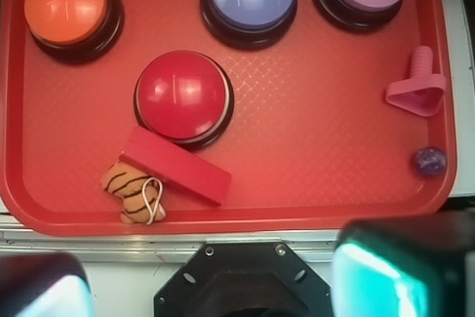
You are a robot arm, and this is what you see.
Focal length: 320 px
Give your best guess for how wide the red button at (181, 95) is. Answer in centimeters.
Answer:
8.1 cm
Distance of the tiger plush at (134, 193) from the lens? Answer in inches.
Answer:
10.2 in
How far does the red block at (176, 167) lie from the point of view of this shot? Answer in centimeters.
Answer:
26.1 cm
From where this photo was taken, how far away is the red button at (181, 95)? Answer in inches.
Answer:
10.1 in
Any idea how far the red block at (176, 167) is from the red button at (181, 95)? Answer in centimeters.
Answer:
5.8 cm
